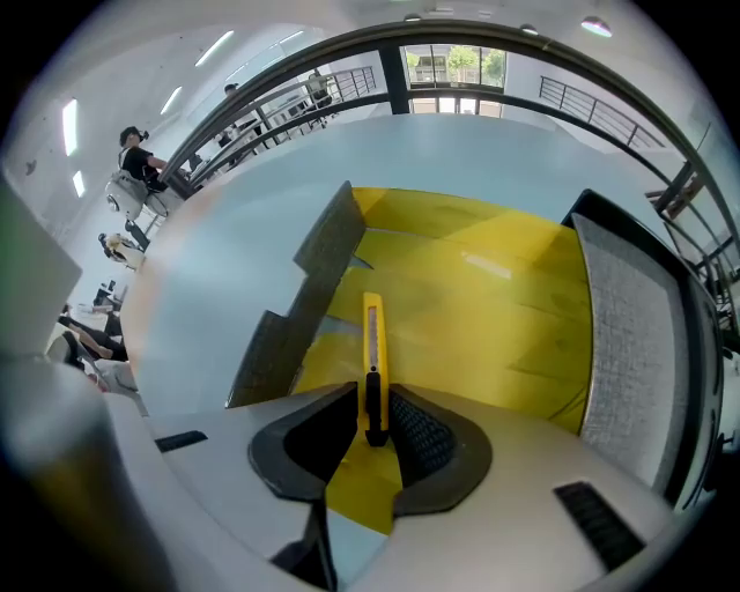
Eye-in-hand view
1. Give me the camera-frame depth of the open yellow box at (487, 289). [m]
Somewhere near 0.118 m.
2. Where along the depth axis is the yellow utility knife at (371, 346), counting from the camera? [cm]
It's about 12.1 cm away.
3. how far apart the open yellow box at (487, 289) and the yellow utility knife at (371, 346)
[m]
The distance is about 0.096 m.
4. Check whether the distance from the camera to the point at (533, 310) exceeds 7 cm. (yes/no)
Yes.
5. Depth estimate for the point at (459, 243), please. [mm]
Depth: 136 mm.
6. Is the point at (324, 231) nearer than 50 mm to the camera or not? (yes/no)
No.
